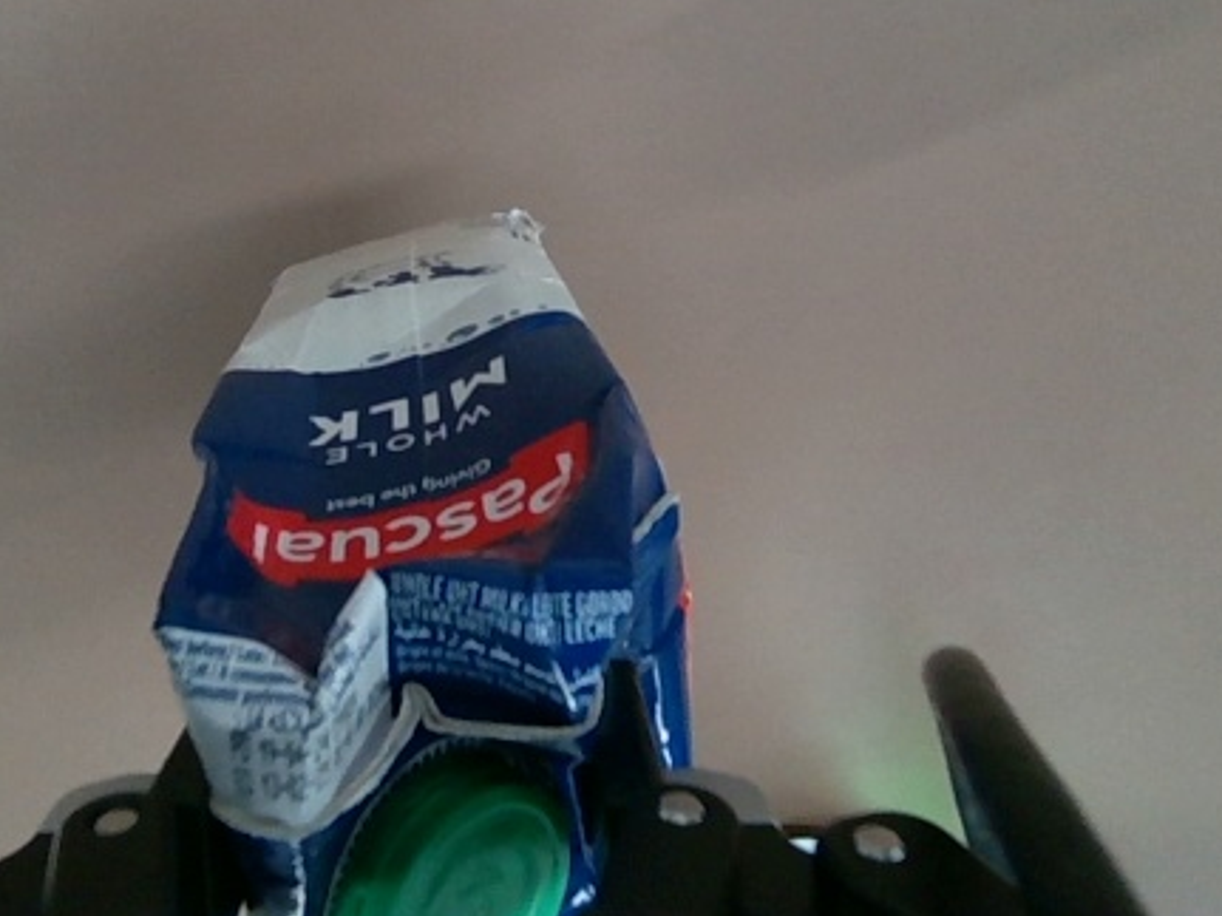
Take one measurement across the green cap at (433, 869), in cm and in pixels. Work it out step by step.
True size ≈ 2.9 cm
Edge pixels: (341, 869), (568, 869)
Size in pixels = 568 - 341 = 227 px
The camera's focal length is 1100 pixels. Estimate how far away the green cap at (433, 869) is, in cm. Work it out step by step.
Distance from the camera = focal length · true size / size in pixels = 1100 · 2.9 / 227 = 14.1 cm
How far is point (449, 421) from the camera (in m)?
0.17
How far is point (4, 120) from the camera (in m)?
0.42
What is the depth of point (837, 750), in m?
0.61
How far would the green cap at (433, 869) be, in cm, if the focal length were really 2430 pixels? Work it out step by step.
Distance from the camera = focal length · true size / size in pixels = 2430 · 2.9 / 227 = 31.0 cm
